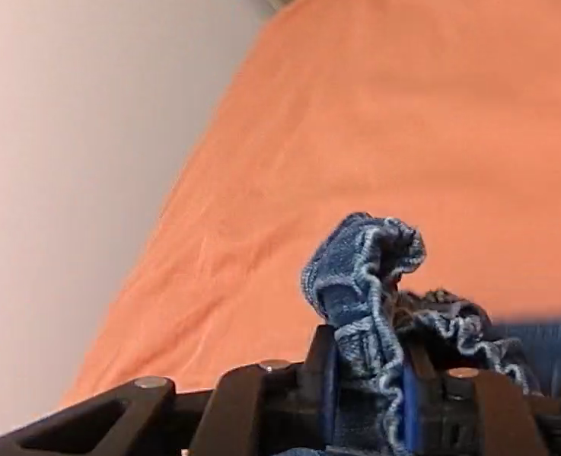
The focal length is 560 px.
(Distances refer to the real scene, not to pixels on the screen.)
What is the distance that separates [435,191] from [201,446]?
0.433 meters

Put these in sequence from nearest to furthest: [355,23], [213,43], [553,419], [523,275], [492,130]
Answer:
[553,419] < [523,275] < [492,130] < [355,23] < [213,43]

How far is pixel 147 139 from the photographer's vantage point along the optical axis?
1.467m

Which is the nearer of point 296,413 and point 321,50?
point 296,413

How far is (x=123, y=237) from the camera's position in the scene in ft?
4.549

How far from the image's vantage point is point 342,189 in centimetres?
56.0

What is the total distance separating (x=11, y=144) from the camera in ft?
3.976

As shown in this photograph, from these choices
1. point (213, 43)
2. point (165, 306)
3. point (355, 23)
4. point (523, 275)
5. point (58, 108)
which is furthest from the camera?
point (213, 43)

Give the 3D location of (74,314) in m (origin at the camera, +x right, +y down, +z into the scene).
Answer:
(-0.487, 0.203, 1.274)

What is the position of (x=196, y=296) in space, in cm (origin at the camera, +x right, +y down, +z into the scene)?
(-8.9, 7.2, 59.8)

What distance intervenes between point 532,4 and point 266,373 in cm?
59.2

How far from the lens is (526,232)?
39.2cm

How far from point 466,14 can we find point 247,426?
65.5 centimetres

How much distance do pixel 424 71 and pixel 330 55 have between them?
0.216 metres

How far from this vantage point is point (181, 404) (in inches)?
3.62

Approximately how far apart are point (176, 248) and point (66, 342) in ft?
2.344

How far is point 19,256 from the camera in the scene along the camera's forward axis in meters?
1.198

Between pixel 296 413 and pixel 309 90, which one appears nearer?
pixel 296 413

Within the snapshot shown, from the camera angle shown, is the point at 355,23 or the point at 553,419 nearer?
the point at 553,419

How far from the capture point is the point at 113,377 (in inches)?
23.89

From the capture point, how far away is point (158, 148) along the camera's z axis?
4.885ft

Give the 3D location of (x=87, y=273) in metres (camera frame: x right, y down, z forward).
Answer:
(-0.462, 0.110, 1.309)

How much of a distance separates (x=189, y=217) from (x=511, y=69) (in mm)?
430
